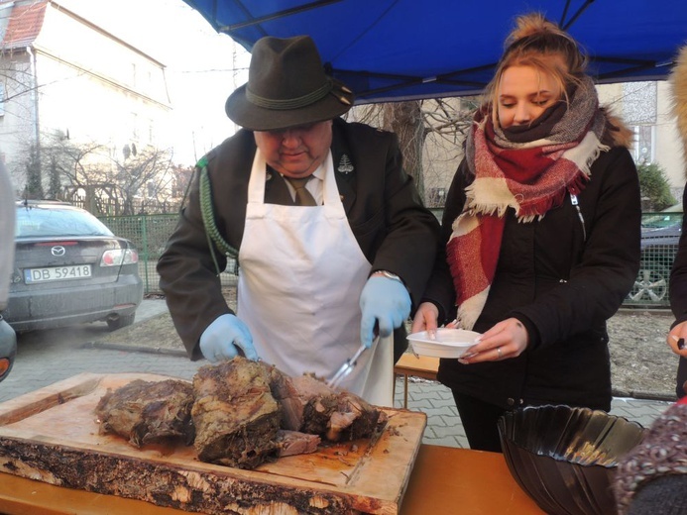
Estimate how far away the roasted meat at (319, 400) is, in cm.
137.2
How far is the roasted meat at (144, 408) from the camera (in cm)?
133.9
